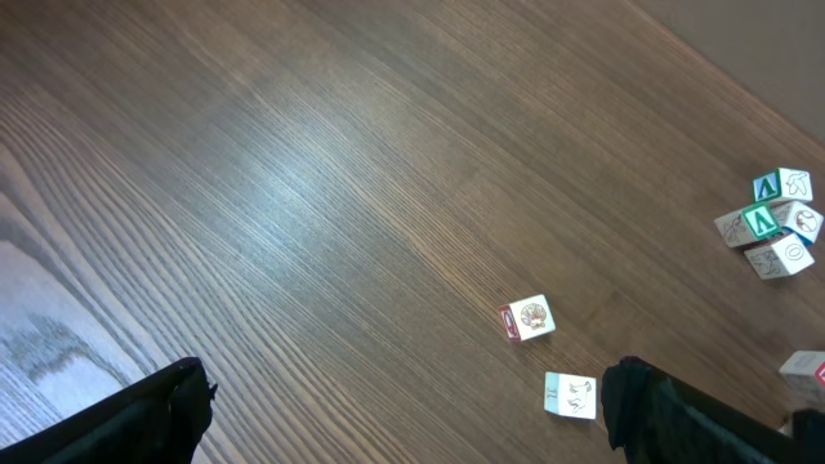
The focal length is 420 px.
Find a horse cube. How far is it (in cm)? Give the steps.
Pixel: (571, 393)
Edges: (568, 415), (573, 375)
Size in the image = √((573 − 568)² + (415 − 375)²) = 40 px
True size ≈ 2.9 cm
Distance = focal length × true size / size in the image = 420 × 2.9 / 40 = 30.4 cm
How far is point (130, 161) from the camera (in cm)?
36.1
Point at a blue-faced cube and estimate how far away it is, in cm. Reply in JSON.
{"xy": [783, 186], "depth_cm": 38.6}
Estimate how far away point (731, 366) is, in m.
0.366
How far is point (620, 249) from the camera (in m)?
0.385
